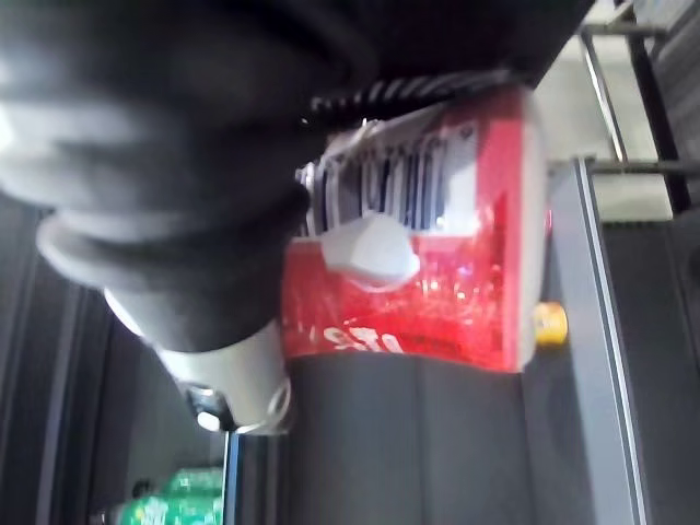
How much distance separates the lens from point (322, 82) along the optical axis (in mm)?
58

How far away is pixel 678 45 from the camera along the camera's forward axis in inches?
27.66

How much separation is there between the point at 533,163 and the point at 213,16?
0.073 meters

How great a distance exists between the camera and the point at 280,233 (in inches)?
2.68

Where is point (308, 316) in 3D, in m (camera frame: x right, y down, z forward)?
(-0.010, 0.013, 0.108)

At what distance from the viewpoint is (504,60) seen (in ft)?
0.229

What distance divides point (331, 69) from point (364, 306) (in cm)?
6.3

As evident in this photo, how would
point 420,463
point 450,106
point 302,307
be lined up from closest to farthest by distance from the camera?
point 450,106, point 302,307, point 420,463

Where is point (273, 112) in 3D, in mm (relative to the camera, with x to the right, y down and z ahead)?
(-11, -26, 53)

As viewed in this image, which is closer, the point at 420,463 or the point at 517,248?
the point at 517,248

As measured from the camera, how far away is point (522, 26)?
0.066 m

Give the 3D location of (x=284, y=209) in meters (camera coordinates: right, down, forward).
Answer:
(-0.012, -0.014, 0.068)

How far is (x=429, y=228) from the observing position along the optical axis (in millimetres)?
89

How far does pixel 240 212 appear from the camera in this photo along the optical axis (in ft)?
0.197

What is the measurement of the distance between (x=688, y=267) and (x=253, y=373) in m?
0.852

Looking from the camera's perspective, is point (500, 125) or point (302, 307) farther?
point (302, 307)

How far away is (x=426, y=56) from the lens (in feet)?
0.263

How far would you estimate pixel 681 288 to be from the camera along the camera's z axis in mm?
620

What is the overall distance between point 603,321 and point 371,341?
44.6 centimetres

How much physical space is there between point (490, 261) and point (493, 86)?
4.1 centimetres

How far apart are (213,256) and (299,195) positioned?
0.87 inches

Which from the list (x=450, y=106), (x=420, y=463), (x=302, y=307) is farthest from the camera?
(x=420, y=463)

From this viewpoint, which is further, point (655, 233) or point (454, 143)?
point (655, 233)
